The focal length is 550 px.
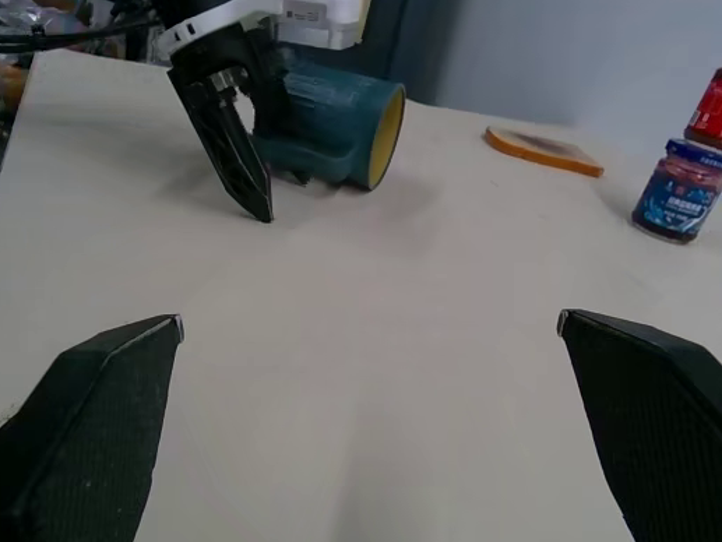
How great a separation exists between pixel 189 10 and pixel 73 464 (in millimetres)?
292

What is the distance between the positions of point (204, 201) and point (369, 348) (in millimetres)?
152

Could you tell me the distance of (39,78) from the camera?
18.73 inches

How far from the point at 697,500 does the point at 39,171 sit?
0.35 m

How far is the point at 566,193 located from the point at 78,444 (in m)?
0.54

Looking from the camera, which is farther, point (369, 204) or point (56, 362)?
point (369, 204)

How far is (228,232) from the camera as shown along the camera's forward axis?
301 millimetres

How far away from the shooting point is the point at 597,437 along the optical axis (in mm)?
91

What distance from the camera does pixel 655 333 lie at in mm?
83

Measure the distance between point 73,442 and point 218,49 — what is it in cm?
27.6

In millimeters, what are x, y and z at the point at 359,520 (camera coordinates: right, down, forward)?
(0, 74, 162)

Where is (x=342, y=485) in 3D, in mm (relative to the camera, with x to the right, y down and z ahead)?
(-6, 67, 172)

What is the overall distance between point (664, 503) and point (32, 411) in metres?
0.08

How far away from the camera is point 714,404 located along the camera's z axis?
0.215ft

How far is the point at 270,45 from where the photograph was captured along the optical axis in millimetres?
322

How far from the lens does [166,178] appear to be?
0.35 meters

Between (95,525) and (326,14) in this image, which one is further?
(326,14)

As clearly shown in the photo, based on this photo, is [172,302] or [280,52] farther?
[280,52]

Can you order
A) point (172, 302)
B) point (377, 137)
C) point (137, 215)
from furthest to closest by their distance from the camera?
point (377, 137), point (137, 215), point (172, 302)

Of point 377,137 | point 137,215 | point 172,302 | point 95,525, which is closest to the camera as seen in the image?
point 95,525

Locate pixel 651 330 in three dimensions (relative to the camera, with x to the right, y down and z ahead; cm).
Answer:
(4.5, 0.9, 8.5)

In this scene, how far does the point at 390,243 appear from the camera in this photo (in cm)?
34.1

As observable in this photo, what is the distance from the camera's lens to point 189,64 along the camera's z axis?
0.985ft
